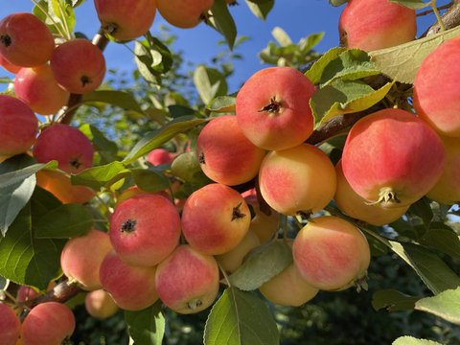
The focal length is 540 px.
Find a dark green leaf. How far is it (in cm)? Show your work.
Location: (161, 136)
Opposite edges: (123, 161), (206, 120)
Apparent span = sqrt((206 - 123)**2 + (161 - 120)**2) = 93 px
Actual span ~ 5.3 cm
Depth = focal length * actual span / apparent span = 540 * 5.3 / 93 = 30.8 cm
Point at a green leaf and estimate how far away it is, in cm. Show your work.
Location: (344, 99)
Opposite edges: (311, 107), (394, 82)
Apparent span = sqrt((394 - 311)**2 + (107 - 82)**2) = 87 px
Actual span ~ 3.8 cm
Depth = focal length * actual span / apparent span = 540 * 3.8 / 87 = 23.6 cm
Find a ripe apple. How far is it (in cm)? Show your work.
Location: (392, 158)
Opposite edges: (342, 158), (445, 158)
Apparent span = 445 - 342 = 103 px
Actual span ~ 4.3 cm
Depth = focal length * actual span / apparent span = 540 * 4.3 / 103 = 22.5 cm
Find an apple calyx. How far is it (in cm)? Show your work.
Location: (385, 197)
Opposite edges: (366, 204), (396, 194)
Apparent span = sqrt((396 - 366)**2 + (204 - 194)**2) = 32 px
Actual span ~ 1.3 cm
Depth = focal length * actual span / apparent span = 540 * 1.3 / 32 = 21.9 cm
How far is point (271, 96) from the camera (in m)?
0.251
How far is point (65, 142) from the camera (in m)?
0.373
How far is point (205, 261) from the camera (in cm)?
29.3
